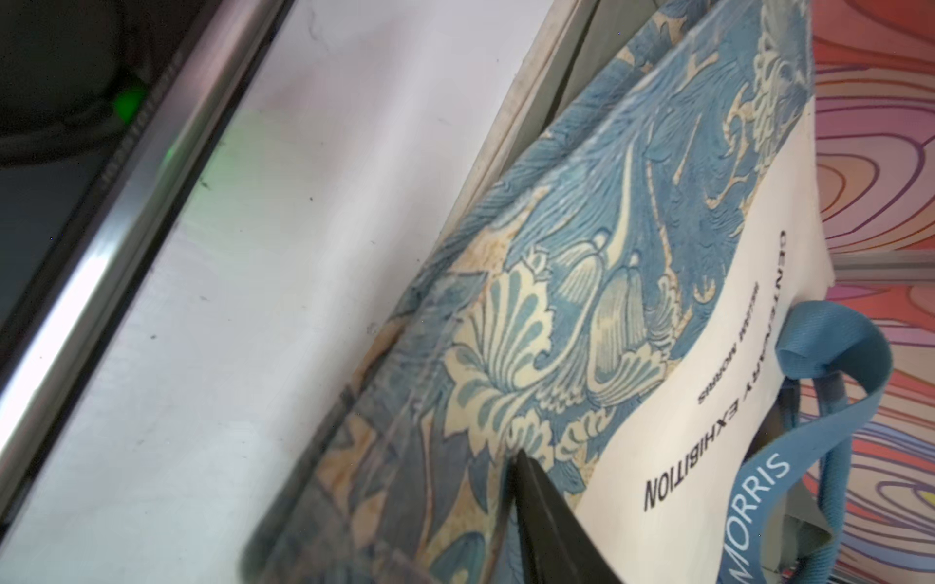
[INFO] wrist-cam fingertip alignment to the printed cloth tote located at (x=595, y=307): right 0.050 metres and up 0.031 metres
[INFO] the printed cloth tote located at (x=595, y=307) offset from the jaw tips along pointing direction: 0.039 metres
